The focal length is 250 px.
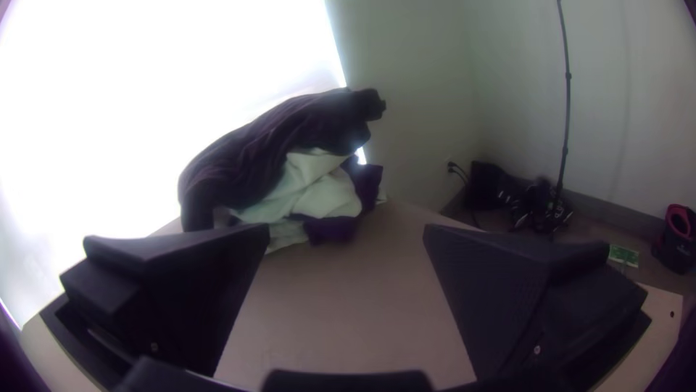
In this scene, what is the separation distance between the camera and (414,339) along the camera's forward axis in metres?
0.15

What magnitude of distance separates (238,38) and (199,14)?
140 mm

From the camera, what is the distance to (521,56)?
98.4cm

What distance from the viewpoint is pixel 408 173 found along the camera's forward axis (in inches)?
43.63

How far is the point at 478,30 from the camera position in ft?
3.61

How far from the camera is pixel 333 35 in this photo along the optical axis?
2.421 feet

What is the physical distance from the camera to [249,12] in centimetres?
57.2

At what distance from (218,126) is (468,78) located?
128.6 centimetres

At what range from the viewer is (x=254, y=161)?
251 mm

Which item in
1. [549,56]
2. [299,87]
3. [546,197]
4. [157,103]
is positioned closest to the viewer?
[157,103]

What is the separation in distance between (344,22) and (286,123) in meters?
0.67

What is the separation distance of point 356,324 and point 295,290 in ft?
0.25

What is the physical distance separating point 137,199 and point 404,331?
2.367ft

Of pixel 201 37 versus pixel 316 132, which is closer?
pixel 316 132

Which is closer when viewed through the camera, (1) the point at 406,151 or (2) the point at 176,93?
(2) the point at 176,93

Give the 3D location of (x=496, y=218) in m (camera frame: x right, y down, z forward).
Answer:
(0.895, 0.317, 1.292)

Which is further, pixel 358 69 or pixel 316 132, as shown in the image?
pixel 358 69

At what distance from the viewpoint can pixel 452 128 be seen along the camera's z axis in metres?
1.25

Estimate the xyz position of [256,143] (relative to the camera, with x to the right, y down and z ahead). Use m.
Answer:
(-0.099, -0.025, 0.255)

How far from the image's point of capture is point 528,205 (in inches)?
45.45

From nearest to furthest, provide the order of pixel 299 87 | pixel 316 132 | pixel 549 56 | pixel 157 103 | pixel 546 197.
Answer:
pixel 316 132 → pixel 157 103 → pixel 299 87 → pixel 549 56 → pixel 546 197

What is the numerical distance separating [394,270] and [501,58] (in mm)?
1364

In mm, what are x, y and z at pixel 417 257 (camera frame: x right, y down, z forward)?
(67, 88, 224)
